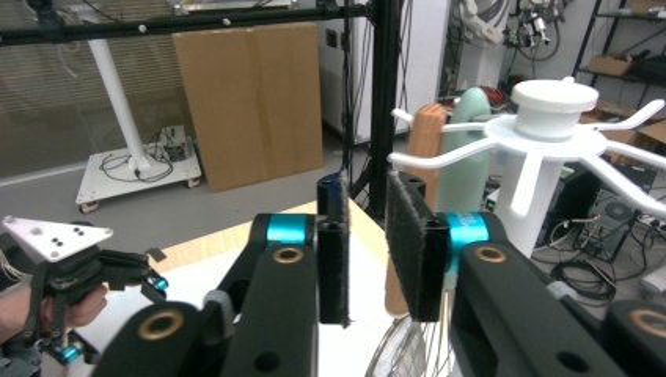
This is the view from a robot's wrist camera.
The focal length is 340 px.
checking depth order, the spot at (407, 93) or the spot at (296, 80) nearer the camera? spot at (296, 80)
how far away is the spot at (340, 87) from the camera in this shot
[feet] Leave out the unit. 7.5
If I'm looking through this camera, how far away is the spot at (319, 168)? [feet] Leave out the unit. 7.4
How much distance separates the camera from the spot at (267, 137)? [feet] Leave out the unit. 6.6
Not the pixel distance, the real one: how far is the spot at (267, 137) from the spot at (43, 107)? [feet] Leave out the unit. 4.8
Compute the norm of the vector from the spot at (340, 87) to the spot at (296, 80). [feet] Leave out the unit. 1.4
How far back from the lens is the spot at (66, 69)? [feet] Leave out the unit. 6.9
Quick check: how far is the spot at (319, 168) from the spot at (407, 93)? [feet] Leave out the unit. 2.7
